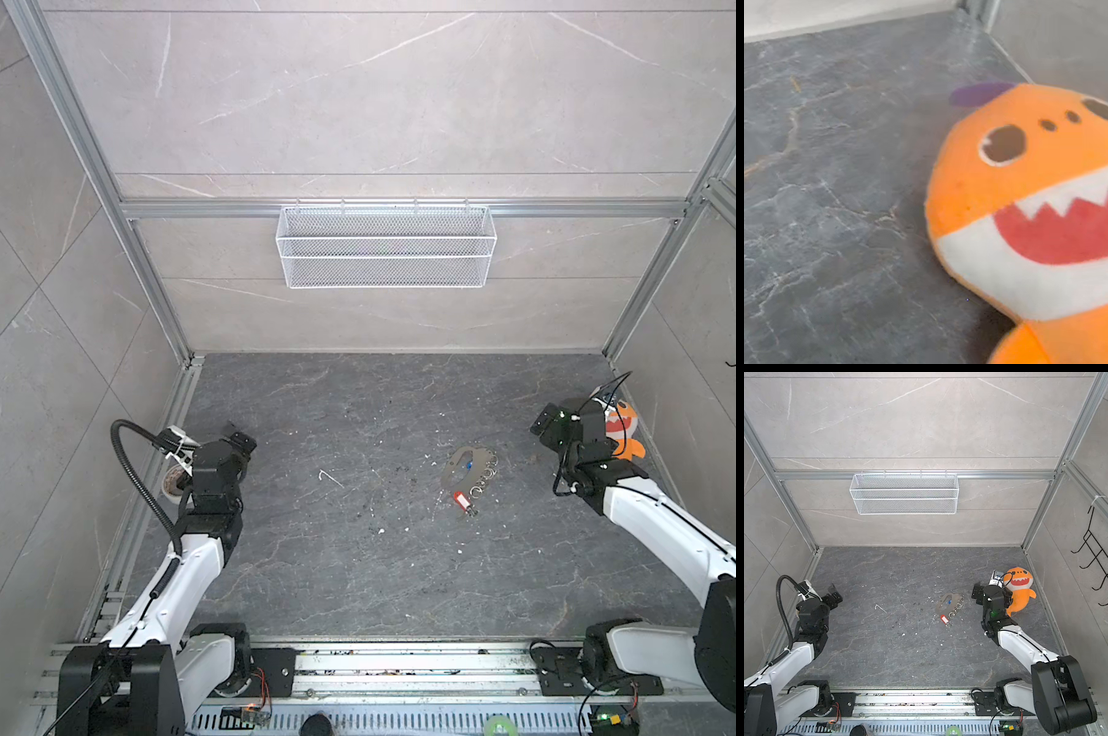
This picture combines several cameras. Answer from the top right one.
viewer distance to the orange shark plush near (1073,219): 9 inches
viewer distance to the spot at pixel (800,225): 12 inches
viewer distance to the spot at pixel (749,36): 18 inches
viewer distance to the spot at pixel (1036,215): 9 inches
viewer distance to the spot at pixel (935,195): 11 inches
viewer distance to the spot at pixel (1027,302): 10 inches
